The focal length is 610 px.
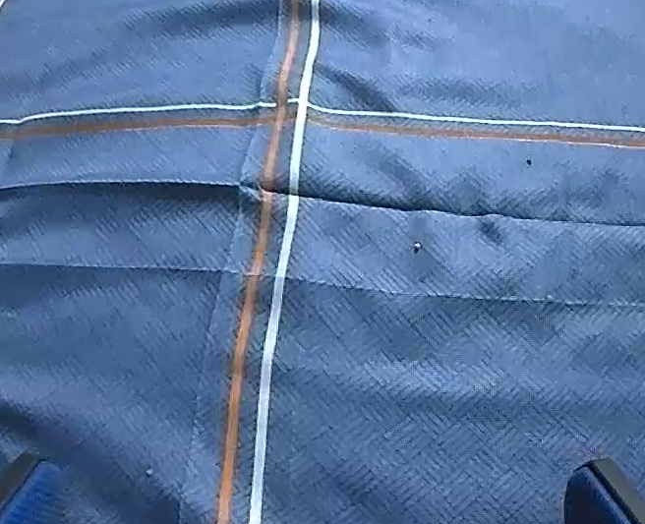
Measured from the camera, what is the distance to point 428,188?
0.215m

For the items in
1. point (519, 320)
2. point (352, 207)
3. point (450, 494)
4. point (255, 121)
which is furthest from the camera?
point (255, 121)

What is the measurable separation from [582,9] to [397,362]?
188 mm

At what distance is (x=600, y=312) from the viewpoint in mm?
187

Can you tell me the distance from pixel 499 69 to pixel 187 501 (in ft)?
0.671

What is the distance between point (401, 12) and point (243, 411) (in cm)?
18.7

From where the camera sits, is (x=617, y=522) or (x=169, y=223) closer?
(x=617, y=522)

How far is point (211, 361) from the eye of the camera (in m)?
0.195

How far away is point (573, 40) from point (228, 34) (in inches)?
6.15

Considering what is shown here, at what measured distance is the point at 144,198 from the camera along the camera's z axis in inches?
8.88

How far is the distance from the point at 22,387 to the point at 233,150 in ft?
0.395

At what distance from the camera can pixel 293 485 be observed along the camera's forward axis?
6.84 inches

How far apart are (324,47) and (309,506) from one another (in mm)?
185

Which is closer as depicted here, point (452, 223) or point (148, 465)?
point (148, 465)

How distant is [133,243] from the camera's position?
21.8 cm

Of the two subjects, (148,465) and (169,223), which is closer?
(148,465)

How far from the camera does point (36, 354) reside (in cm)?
20.2

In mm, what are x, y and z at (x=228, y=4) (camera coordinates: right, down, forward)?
(-45, -124, 270)

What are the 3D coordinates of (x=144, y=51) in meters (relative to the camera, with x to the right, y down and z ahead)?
(-0.084, -0.100, 0.264)

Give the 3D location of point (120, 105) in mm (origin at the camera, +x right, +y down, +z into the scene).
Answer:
(-89, -69, 250)

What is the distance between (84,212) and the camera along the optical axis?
22.6 cm

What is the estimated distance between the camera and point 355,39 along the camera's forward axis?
0.825 ft

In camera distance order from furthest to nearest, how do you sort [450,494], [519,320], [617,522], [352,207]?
[352,207], [519,320], [450,494], [617,522]
